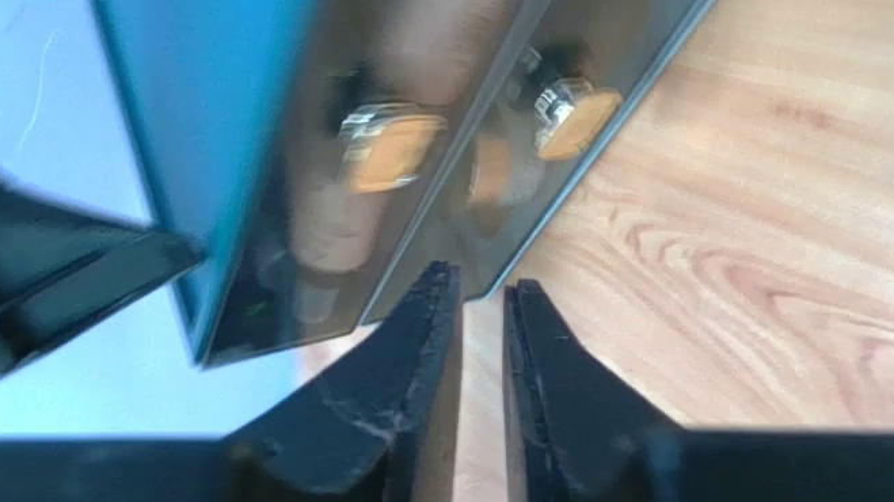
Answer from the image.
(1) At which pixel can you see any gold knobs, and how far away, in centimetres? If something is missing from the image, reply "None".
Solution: (387,145), 29 cm
